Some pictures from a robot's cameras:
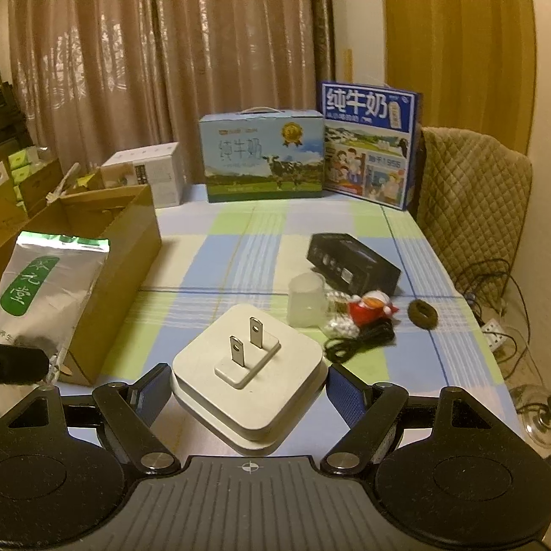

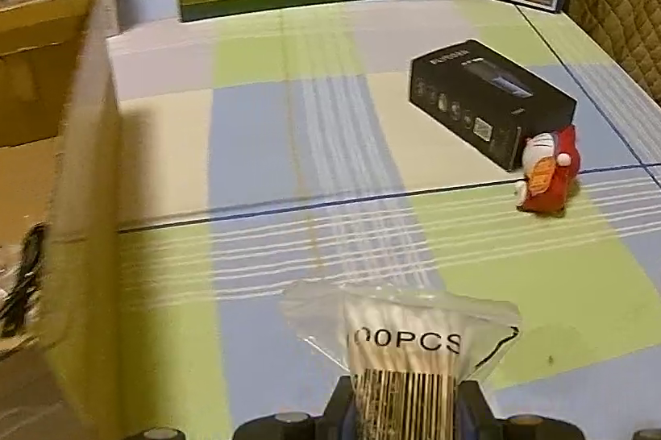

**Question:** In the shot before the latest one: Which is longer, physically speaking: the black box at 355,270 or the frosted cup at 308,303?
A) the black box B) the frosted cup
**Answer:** A)

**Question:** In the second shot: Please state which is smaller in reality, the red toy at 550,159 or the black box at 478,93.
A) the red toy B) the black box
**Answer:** A)

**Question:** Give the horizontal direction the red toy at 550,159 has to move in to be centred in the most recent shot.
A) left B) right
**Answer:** A)

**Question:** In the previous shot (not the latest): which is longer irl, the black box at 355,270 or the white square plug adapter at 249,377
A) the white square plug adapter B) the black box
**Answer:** B)

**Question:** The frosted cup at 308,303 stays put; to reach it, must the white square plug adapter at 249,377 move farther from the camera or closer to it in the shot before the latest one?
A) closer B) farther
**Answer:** B)

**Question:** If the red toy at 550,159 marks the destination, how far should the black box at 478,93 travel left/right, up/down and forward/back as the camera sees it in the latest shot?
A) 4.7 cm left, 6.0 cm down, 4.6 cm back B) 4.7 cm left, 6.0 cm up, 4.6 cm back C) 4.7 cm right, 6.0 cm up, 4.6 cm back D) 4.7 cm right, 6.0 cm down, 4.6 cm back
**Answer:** D)

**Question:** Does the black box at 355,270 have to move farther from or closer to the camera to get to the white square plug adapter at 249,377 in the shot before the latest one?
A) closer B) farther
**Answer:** A)

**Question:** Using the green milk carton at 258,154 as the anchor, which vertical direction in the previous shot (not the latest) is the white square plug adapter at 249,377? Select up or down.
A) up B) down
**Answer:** B)

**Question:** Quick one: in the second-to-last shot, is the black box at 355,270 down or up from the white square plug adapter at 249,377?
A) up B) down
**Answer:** A)

